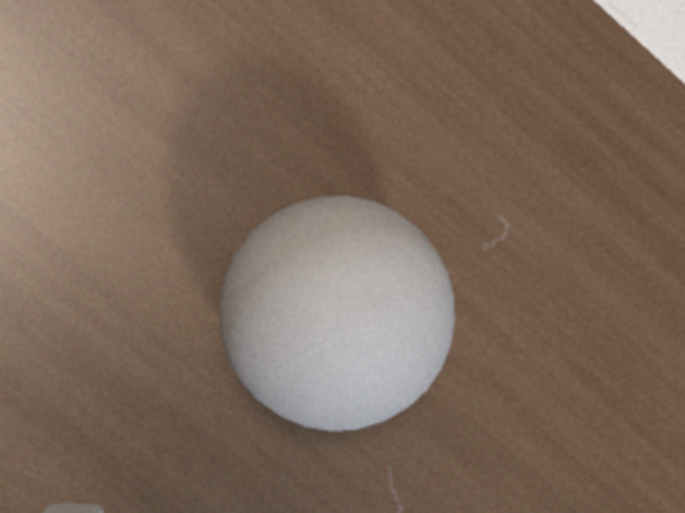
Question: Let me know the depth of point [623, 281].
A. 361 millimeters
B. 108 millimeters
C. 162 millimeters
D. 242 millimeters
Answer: D

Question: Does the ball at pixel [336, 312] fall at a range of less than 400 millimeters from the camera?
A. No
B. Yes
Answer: B

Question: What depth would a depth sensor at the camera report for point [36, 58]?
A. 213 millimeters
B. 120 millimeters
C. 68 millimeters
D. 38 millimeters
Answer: A

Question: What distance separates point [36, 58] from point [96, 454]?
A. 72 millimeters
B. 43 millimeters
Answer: A

